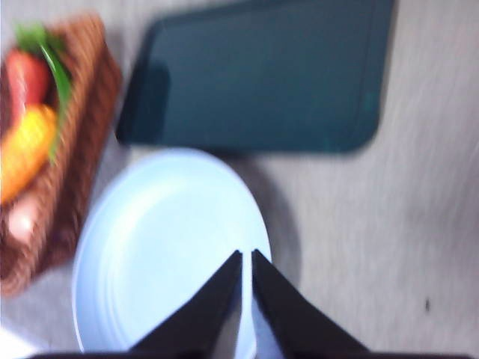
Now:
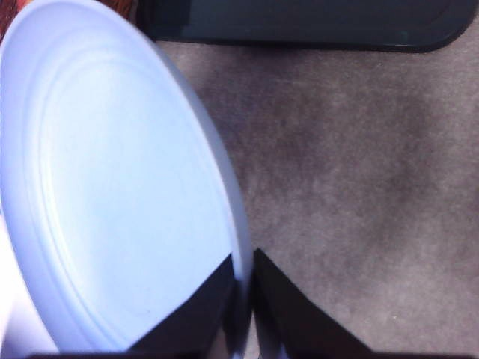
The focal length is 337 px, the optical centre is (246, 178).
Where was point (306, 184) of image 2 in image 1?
hidden
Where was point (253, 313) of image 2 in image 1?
on the gripper
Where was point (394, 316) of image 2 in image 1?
out of view
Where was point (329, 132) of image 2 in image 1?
[280, 222]
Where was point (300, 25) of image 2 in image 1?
[251, 134]
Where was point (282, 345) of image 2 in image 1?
on the gripper
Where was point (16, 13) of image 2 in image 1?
[10, 123]
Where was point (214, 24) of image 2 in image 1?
[183, 132]
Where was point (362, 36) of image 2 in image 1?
[299, 144]
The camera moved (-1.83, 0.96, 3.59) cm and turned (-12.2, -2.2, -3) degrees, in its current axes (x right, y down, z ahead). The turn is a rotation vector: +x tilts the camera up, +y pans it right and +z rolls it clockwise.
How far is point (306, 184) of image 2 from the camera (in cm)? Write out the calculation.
In image 1: hidden, so can't triangulate
Depth ≈ 22.0 cm
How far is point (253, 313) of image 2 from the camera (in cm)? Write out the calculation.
In image 1: it moves with the camera, so can't triangulate
Depth ≈ 10.8 cm
